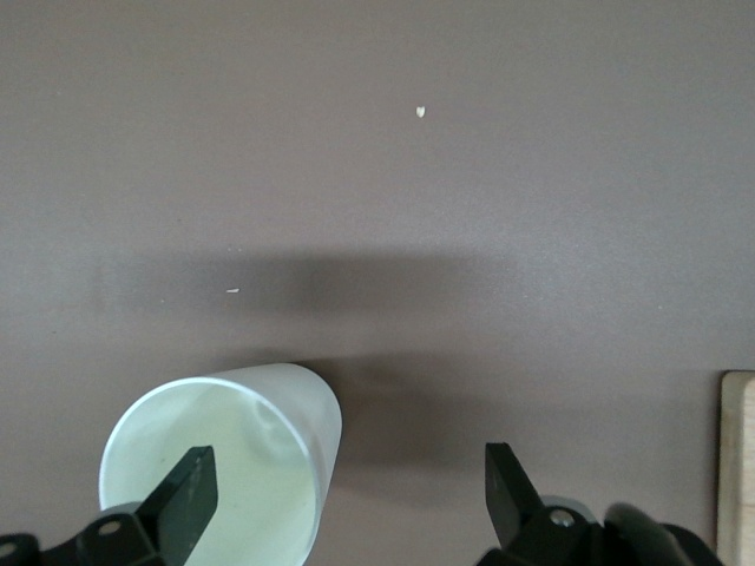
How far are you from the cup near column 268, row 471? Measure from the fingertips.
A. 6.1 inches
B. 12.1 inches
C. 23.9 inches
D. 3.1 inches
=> D
